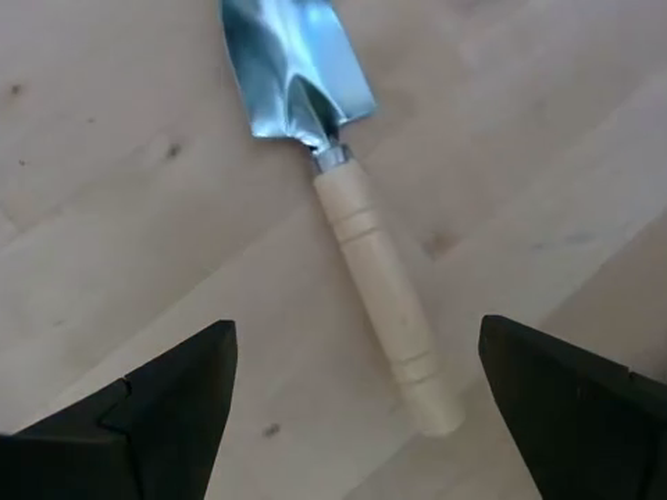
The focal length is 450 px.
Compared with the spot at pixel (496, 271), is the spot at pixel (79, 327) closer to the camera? yes
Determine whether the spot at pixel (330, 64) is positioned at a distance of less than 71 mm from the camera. no
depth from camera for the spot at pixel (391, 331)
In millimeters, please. 163 mm
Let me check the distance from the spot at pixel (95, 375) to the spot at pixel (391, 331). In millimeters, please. 101 mm
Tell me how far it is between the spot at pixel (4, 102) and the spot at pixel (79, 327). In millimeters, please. 73 mm
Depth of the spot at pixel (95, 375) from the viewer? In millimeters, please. 141 mm
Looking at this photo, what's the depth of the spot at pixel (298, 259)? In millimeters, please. 155 mm
